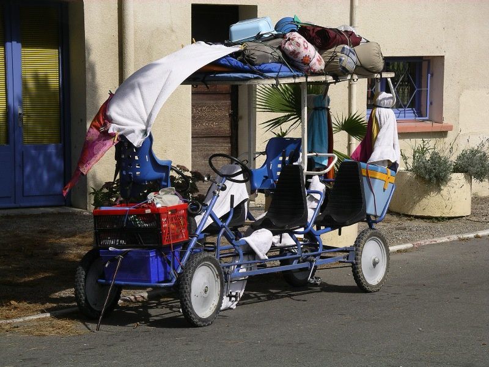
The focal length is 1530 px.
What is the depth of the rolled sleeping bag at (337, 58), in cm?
1414.0
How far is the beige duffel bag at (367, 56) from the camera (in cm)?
1466.0
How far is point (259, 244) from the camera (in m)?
13.14
